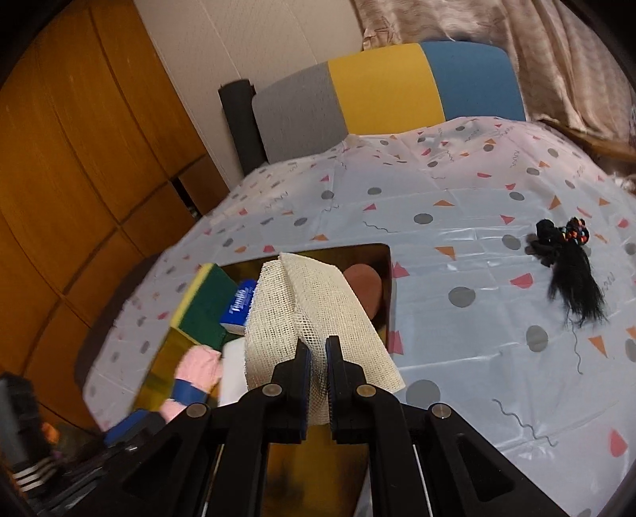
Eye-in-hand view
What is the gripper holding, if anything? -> Cloth
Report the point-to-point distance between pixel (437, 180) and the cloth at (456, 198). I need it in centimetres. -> 15.3 cm
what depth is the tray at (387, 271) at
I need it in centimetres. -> 23.1 cm
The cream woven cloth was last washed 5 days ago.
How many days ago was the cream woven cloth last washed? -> It was last washed 5 days ago.
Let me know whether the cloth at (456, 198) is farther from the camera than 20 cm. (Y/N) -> Y
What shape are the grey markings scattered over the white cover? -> Dots
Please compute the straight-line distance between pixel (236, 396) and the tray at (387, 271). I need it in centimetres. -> 19.3 cm
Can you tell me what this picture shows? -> A black gripper holds a cream woven cloth over a box of assorted items, on a surface with a colourful patterned cover, with wooden panels and a curtain nearby.
